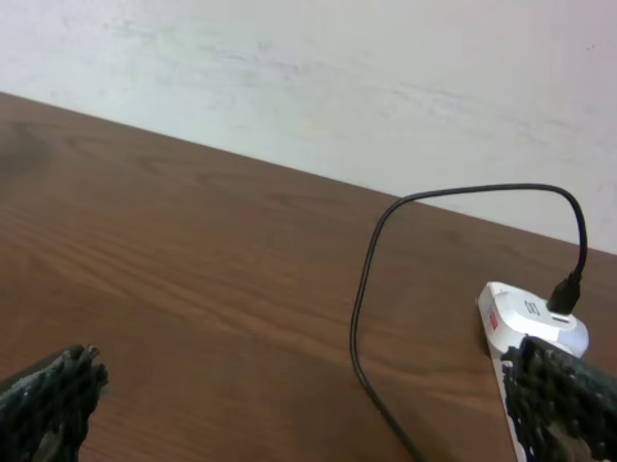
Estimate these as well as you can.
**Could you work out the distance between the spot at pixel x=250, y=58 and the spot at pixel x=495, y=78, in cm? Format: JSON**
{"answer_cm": 31.8}

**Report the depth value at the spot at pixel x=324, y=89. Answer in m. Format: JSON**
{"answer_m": 0.565}

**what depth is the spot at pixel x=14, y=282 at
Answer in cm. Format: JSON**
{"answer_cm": 33.2}

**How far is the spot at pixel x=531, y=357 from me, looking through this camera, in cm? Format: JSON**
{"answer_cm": 8.8}

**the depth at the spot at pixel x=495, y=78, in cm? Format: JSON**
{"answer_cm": 52.1}

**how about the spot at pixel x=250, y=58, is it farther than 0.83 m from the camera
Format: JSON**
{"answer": false}

